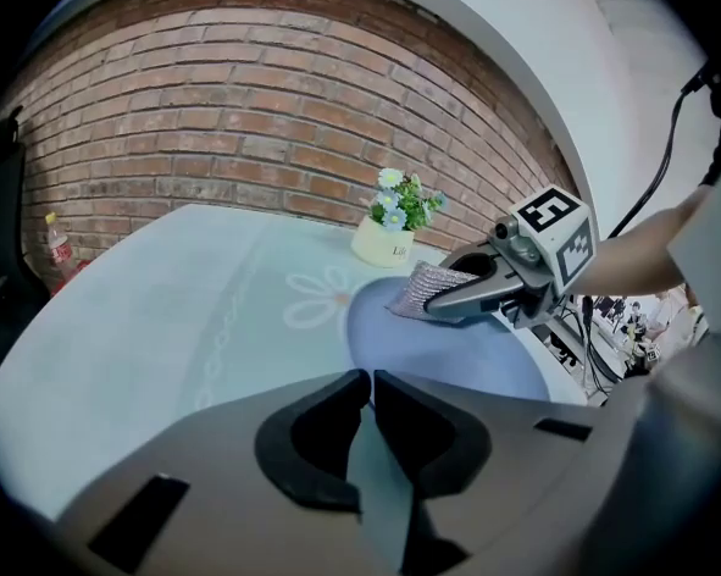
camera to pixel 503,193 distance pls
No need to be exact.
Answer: 57 centimeters
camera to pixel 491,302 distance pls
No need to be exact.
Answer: 16 centimeters
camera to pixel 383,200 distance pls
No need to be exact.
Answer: 26 centimeters
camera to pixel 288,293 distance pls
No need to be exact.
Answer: 21 centimeters
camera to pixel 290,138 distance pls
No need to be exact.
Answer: 34 centimeters
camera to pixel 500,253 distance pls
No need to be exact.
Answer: 17 centimeters
